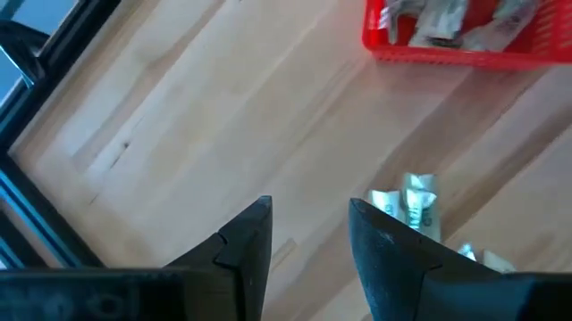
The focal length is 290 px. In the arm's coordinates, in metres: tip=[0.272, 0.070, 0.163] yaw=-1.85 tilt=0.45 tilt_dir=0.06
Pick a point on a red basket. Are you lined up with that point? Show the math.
Red basket: at (541, 34)
Where the gripper would land: (327, 196)
Offset right in the image ≈ 0.172 m
Offset up in the image ≈ 0.129 m
Image right, in the arm's axes = (cos(yaw), sin(yaw)) = (cos(-1.85), sin(-1.85)) = (-0.276, -0.961)
Image up, in the arm's axes = (-sin(yaw), cos(yaw)) = (0.961, -0.276)
Move = offset right * image right + offset up * image up = 0.172 * (-0.276, -0.961) + 0.129 * (0.961, -0.276) = (0.076, -0.201) m
New position = tip + move = (0.272, 0.070) + (0.076, -0.201) = (0.348, -0.131) m
Distance to move = sqrt(0.076^2 + (-0.201)^2) = 0.215 m
Lined up (within 0.02 m)? 0.215 >= 0.02, so no
